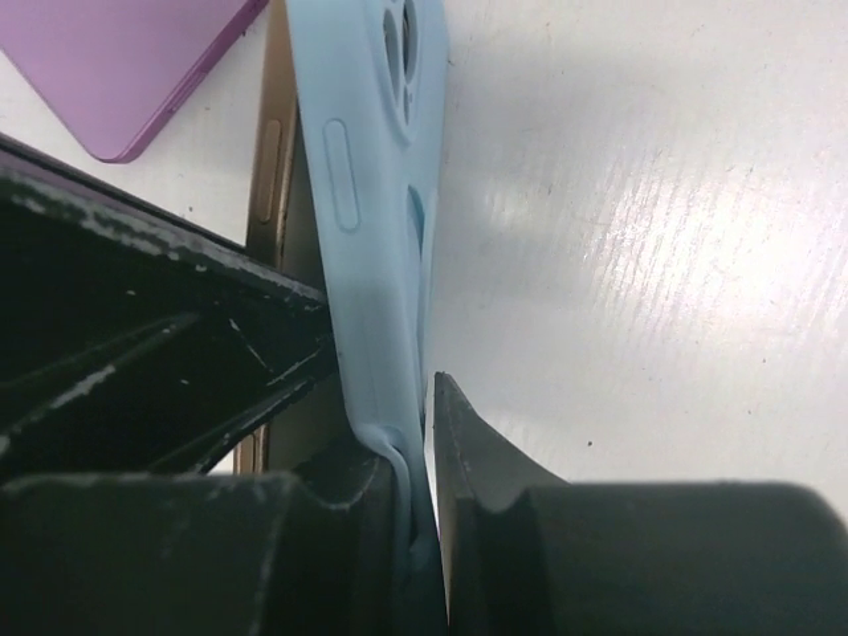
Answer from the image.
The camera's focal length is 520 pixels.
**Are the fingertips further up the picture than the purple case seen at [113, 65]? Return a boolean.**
false

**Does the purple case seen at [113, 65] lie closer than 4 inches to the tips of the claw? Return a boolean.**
false

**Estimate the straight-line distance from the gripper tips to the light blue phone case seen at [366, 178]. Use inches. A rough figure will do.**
3 inches

